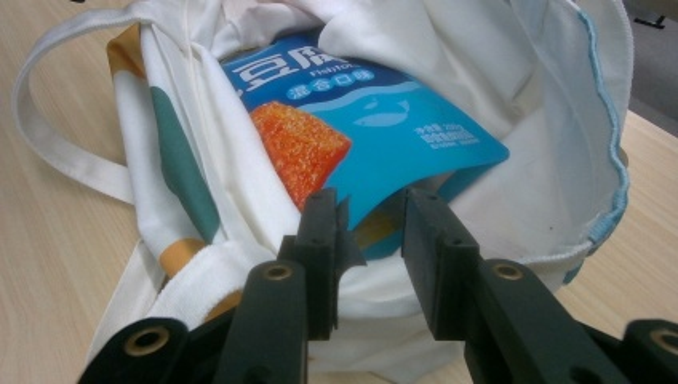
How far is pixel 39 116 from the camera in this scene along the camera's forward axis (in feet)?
0.759

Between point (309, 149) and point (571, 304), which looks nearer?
point (309, 149)

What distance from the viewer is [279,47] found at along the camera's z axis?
263 millimetres

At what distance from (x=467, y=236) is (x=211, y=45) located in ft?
0.804

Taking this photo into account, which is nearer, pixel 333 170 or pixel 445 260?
pixel 445 260

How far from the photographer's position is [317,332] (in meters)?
0.076

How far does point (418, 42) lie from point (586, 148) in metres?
0.148

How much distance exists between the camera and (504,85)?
0.226 metres

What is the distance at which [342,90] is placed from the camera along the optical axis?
0.699ft

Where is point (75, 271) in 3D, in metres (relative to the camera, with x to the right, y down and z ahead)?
(-0.170, 0.052, 0.224)

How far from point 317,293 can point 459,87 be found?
221 millimetres

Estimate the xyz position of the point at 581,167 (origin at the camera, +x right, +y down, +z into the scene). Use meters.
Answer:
(0.098, -0.010, 0.139)

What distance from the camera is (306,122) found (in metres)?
0.190

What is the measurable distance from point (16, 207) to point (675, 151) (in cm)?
55.6

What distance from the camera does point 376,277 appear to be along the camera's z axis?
0.144 meters

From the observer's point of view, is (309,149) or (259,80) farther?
(259,80)

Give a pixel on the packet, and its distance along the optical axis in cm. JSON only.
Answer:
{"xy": [376, 144], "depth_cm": 17.4}

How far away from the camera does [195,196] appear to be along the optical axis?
0.144m
